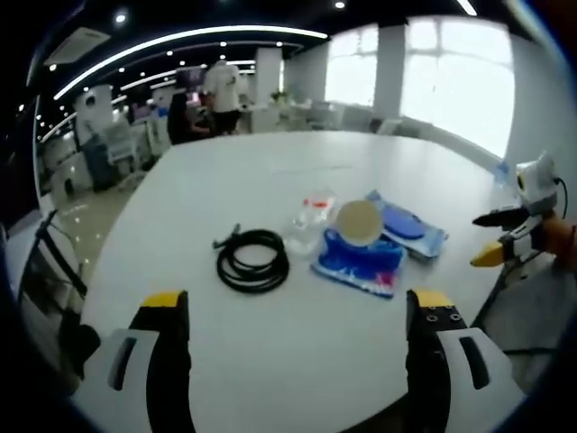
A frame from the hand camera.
| 3D dist the point at <375, 78> to the point at <253, 325> | 361.4 centimetres |
| farthest of the point at <370, 197> and the point at <193, 73> | the point at <193, 73> |
| the point at <356, 83> depth value | 296.8 centimetres |
